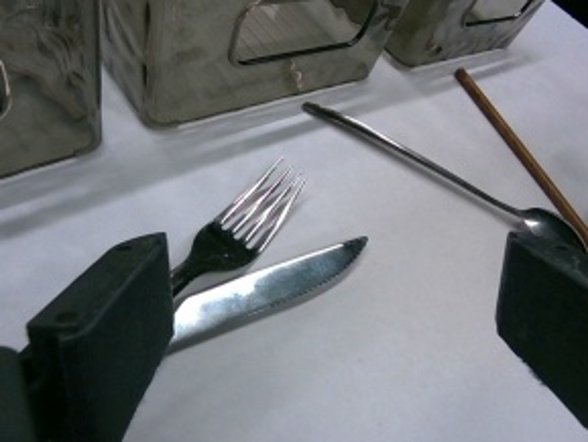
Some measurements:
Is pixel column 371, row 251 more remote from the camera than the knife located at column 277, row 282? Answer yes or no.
yes
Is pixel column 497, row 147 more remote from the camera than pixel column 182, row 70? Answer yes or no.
yes
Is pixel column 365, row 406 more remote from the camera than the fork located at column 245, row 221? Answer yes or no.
no
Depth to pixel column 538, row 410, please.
17.9 centimeters
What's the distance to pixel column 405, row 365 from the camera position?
17.3 centimeters
